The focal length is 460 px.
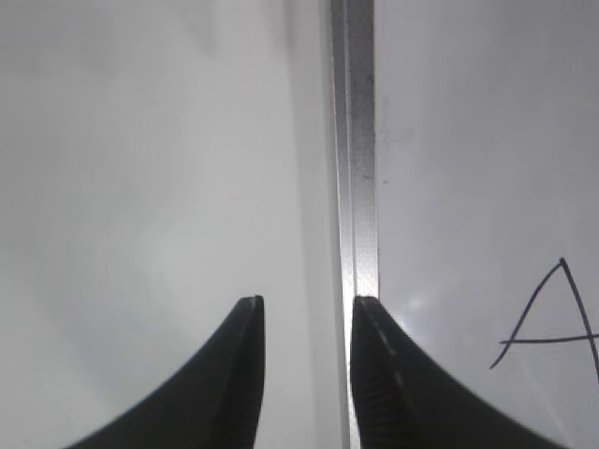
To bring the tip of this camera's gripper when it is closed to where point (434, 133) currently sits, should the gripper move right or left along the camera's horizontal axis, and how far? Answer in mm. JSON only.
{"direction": "right", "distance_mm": 50}

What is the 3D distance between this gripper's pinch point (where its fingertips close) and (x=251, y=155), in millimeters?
87

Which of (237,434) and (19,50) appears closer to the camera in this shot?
(237,434)

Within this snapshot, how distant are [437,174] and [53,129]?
0.493 ft

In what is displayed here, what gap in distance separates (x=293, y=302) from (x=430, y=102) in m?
0.10

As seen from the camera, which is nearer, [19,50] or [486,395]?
[19,50]

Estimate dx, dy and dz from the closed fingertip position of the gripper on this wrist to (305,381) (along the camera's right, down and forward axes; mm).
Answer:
(0, 49, 106)

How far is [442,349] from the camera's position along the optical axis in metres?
0.22

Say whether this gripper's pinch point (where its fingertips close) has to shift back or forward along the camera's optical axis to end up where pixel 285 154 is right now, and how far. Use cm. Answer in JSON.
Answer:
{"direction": "forward", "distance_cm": 6.2}

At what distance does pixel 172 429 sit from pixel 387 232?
14.2cm

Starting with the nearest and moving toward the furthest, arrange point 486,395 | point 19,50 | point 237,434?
point 237,434 → point 19,50 → point 486,395

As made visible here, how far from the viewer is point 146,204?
0.19m

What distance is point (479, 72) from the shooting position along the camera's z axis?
0.565 feet

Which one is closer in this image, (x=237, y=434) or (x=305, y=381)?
(x=237, y=434)

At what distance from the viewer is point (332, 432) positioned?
23.8cm

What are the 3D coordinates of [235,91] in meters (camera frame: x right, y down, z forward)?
(-0.024, -0.044, 0.172)

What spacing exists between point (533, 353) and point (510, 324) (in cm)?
2.1

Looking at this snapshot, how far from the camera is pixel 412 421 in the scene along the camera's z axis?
2.64 inches

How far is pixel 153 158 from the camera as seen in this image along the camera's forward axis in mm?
182

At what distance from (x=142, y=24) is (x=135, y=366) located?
153 mm

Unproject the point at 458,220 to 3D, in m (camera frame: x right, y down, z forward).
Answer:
(0.066, 0.005, 0.193)

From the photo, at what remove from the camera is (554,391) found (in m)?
0.23

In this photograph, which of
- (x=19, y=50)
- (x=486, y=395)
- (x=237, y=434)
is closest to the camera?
(x=237, y=434)

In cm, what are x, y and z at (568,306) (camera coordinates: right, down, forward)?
(12.1, 4.4, 20.9)

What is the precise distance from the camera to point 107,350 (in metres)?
0.22

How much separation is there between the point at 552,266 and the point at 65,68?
0.21 metres

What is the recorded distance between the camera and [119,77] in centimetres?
17.0
